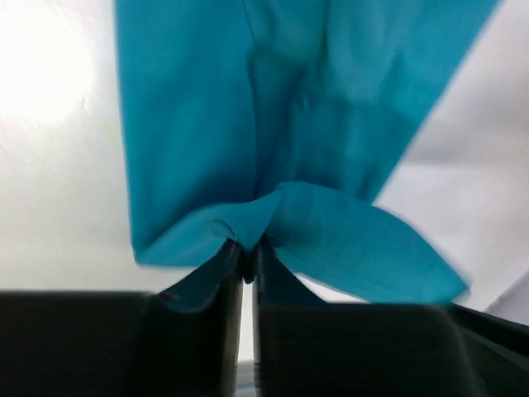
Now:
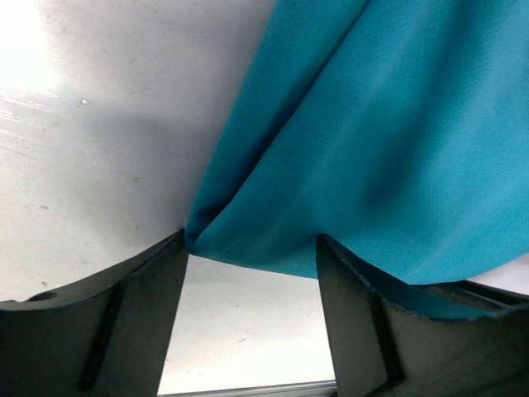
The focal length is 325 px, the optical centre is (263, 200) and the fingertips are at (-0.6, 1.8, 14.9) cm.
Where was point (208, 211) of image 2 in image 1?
[135, 237]
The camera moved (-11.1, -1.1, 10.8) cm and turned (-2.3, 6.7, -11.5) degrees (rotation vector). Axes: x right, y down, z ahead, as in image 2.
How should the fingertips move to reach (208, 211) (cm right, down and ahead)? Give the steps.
Match in image 1: (135, 237)
Lens distortion: small
Corrected for the turn = (135, 237) rotated by (2.3, -6.7, 11.5) degrees = (85, 194)
Disparity in x = 85 − 208 = -123 px
Pixels from centre = 85 − 263 = -178 px
Depth = (focal length × move right − pixels from centre × move ahead) / disparity = (325 × (-11.1) − (-178) × 10.8) / (-123) = (-3607.5 − (-1922.4)) / (-123) = -1685.1 / (-123) = 13.7 cm
Right of the camera = (x − centre x) × depth / focal length = (208 − 263) × 13.7 / 325 = -2.3 cm
Down from the camera = (y − centre y) × depth / focal length = (211 − 200) × 13.7 / 325 = 0.5 cm
Offset = (right, down, depth) − fingertips = (-2.3, 0.5, 13.7) − (-0.6, 1.8, 14.9) = (-1.7, -1.3, -1.2) cm
Would the fingertips close on that exact spot? maybe
